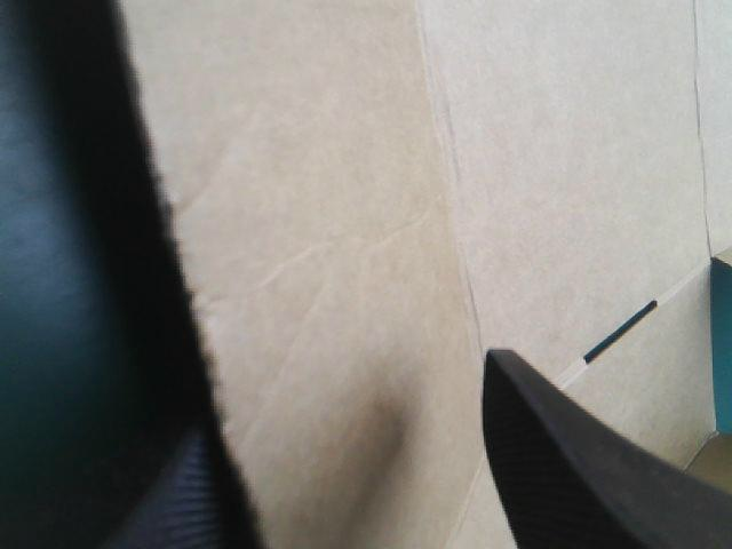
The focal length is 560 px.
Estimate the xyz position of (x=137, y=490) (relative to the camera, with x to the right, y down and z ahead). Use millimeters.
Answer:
(-28, 31, 72)

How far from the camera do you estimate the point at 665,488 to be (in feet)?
0.225

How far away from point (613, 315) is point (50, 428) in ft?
0.705

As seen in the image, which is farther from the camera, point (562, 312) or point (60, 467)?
point (562, 312)

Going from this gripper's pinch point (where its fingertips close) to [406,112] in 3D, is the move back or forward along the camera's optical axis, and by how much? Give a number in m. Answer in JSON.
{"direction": "forward", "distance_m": 0.037}

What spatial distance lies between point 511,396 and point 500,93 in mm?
117

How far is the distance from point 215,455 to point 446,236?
0.101m

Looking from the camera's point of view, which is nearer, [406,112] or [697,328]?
[406,112]

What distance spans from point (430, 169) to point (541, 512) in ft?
0.331

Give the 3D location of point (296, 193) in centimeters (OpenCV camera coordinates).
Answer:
(-1.5, -1.2, 12.9)

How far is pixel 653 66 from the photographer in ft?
0.815

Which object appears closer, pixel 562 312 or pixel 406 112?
pixel 406 112

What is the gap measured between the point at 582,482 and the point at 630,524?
0.034 feet

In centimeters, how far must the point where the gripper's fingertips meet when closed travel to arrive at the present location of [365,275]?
3.5

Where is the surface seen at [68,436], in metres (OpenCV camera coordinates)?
(-0.055, 0.035, 0.106)

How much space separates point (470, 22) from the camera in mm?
174

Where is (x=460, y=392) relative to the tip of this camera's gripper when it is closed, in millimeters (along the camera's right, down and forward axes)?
(30, 15, 61)

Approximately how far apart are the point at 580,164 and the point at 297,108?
0.132 m

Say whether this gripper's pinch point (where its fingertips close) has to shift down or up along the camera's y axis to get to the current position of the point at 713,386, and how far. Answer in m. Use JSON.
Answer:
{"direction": "down", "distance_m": 0.046}

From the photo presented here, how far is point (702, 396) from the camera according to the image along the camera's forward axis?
0.311 meters

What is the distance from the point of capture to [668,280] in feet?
0.897

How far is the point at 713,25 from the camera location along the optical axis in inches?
11.11

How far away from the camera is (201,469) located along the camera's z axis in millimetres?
87

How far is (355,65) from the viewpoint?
0.144 m

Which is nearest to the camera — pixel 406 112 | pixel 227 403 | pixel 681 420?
pixel 227 403

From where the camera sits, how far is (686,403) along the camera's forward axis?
29.9 centimetres

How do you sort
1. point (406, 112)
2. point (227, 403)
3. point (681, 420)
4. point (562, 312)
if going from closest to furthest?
point (227, 403), point (406, 112), point (562, 312), point (681, 420)
